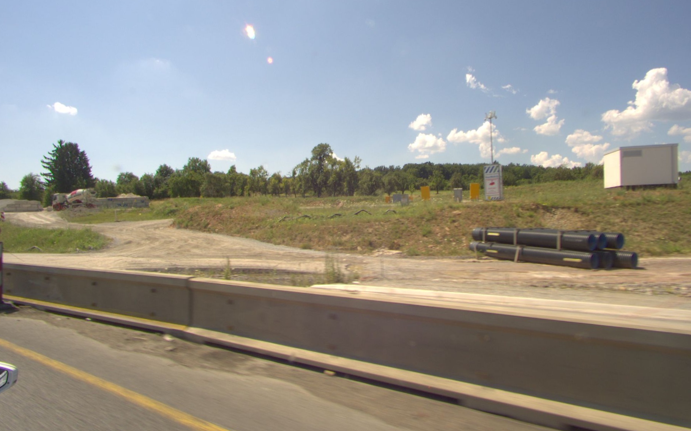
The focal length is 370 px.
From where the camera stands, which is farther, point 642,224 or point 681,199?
point 681,199

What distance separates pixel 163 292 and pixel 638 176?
33.3m

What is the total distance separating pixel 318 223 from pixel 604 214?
60.3 feet

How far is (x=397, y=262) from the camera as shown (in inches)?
712

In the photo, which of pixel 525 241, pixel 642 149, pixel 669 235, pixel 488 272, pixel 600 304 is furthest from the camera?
pixel 642 149

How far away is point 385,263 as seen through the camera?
1764cm

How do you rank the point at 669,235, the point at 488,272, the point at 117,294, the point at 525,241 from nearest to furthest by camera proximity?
the point at 117,294 → the point at 488,272 → the point at 525,241 → the point at 669,235

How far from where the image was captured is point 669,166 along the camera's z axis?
1074 inches

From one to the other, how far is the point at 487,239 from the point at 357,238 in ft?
25.9

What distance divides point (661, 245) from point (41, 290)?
24949 mm

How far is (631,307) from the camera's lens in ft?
22.6

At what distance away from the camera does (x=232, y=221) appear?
101 ft

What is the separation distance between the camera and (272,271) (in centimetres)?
1429

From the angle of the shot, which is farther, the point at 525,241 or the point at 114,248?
the point at 114,248

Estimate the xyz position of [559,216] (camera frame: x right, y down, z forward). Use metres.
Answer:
(13.68, 0.05, 23.76)

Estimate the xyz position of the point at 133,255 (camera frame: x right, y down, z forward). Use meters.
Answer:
(-11.17, 2.03, 19.65)

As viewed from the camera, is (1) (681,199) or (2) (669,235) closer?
(2) (669,235)

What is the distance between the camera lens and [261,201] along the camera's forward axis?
3441 cm

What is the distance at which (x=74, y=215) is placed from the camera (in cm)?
5324

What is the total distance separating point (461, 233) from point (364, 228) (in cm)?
615

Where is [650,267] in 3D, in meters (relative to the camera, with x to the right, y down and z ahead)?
(12.66, 2.08, 15.32)

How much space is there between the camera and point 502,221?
2340cm

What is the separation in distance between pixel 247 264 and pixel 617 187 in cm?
2851
